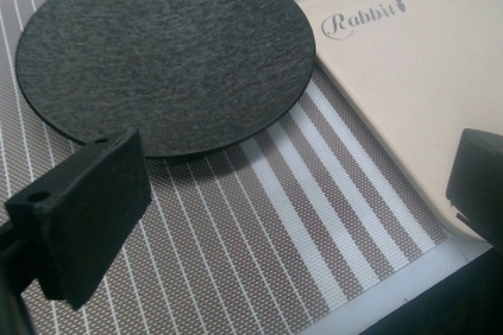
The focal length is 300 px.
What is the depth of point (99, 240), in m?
0.07
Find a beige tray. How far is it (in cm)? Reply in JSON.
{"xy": [457, 69], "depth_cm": 26.2}
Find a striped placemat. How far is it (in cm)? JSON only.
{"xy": [263, 231], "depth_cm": 18.3}
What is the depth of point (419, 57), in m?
0.27
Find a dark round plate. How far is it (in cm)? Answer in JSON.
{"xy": [165, 66], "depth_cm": 22.6}
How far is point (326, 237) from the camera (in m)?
0.18
